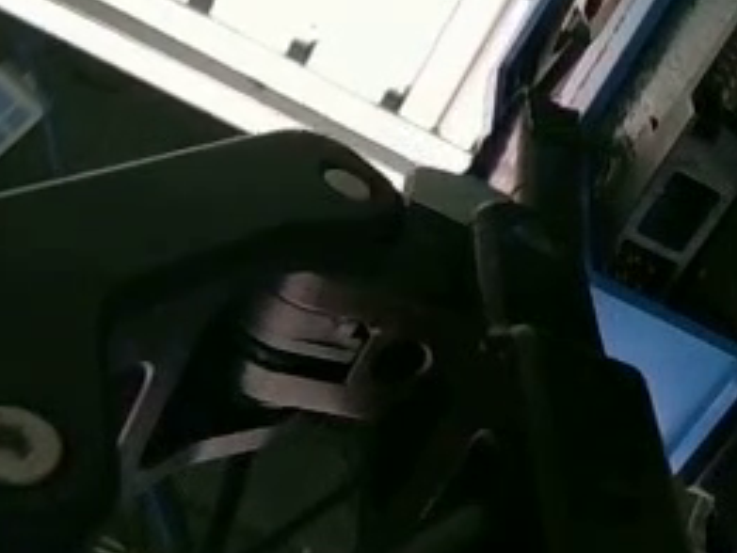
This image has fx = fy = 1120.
[request] distance from camera to the surface at column 707, row 399? Roughly is fine.
[reply] 13 centimetres
[request] Camera distance of the surface at column 108, row 122? Roughly is fine.
[reply] 138 centimetres
[request] Judging from the image, how far is the surface at column 213, row 162 from the surface at column 419, row 4? Roughly is fine.
[reply] 33 centimetres
[request] Could you check which is nearer to the camera, the surface at column 588, row 102 or the surface at column 314, row 111?
[reply] The surface at column 588, row 102
[request] how far is it the surface at column 588, row 102 to the surface at column 108, row 122
Roughly is fine.
[reply] 128 centimetres
[request] distance from camera to the surface at column 636, row 94? Roughly is fine.
[reply] 14 centimetres
